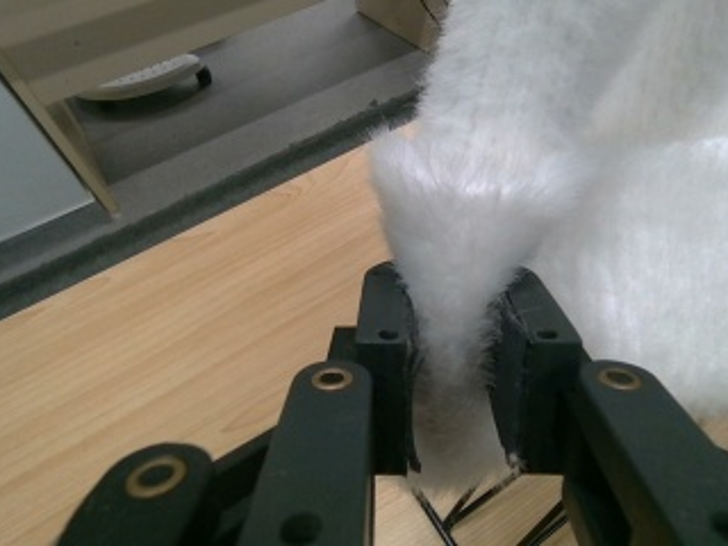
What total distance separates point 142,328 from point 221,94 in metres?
1.49

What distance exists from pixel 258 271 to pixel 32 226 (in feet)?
3.78

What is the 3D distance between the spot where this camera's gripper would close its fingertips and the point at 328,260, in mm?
268

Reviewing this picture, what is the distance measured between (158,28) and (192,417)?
44.66 inches

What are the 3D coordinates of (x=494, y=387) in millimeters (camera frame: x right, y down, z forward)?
(27, 23, 99)

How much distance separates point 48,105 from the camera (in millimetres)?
1172

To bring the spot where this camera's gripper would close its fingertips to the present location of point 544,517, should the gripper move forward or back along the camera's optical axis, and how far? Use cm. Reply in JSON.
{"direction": "forward", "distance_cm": 13.4}

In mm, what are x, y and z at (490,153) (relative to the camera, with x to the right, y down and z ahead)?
(23, -22, 89)

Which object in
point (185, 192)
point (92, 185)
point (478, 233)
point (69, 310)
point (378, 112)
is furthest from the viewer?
point (378, 112)

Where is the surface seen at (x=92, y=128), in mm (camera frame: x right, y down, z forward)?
(-871, -465, 1639)

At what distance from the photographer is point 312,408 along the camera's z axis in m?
0.07

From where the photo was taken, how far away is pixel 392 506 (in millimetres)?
261

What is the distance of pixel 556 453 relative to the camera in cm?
7.9

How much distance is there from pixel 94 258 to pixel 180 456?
1.36 metres

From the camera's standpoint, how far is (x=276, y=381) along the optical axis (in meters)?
0.32

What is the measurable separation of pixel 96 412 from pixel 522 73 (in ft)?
1.08

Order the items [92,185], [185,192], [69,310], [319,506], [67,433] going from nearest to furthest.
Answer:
[319,506]
[67,433]
[69,310]
[92,185]
[185,192]

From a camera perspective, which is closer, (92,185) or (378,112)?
(92,185)

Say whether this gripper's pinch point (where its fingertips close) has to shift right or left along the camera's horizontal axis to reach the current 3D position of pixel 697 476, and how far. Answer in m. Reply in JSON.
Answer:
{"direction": "right", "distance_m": 0.018}

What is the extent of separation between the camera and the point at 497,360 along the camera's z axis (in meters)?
0.10

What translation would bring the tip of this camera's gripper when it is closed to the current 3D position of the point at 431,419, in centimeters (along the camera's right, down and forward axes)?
(-0.2, 2.5, -0.3)

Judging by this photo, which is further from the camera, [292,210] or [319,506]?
[292,210]

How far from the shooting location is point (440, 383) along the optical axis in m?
0.10

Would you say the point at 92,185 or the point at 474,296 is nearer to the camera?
the point at 474,296

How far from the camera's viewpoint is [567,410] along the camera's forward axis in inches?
2.90

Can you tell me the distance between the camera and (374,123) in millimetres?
1467

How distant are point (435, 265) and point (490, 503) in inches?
8.25
